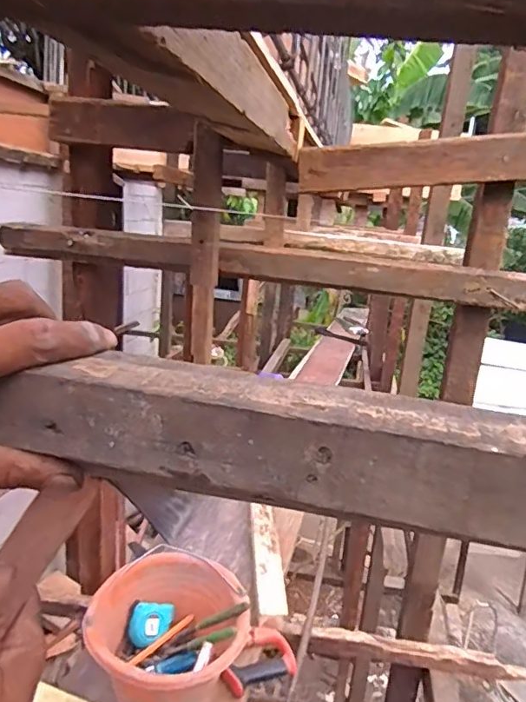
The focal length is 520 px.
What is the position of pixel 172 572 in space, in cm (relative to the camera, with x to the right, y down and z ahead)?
(-16.0, 40.0, 98.2)

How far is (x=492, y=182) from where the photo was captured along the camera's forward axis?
78.0 cm

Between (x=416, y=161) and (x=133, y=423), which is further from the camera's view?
(x=416, y=161)

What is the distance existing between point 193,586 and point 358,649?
0.358 metres

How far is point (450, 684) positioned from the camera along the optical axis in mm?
1012

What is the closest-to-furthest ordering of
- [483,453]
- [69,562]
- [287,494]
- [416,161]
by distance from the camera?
1. [483,453]
2. [287,494]
3. [416,161]
4. [69,562]

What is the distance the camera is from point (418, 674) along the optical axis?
1.063m

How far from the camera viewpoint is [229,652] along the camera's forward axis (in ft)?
2.629

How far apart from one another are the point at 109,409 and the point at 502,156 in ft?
2.496

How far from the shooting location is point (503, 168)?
772 mm

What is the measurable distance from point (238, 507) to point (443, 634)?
55.5 cm

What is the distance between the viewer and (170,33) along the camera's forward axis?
0.294 metres

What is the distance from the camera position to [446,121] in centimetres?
140.0

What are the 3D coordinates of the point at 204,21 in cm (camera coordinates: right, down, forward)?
(-2.4, -13.6, 21.3)

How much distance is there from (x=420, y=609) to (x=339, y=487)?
3.248 feet

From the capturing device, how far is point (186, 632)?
0.914 meters

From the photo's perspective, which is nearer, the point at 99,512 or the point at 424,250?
the point at 99,512

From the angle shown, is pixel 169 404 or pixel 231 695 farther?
pixel 231 695

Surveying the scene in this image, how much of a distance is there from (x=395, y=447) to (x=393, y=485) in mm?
16

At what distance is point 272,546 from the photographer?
4.024 feet

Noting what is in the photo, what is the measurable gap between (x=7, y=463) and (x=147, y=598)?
0.824m

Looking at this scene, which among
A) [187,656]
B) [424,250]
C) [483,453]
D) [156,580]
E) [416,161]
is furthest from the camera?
[424,250]

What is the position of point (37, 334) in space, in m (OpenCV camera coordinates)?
(-0.095, -0.008, 0.231)
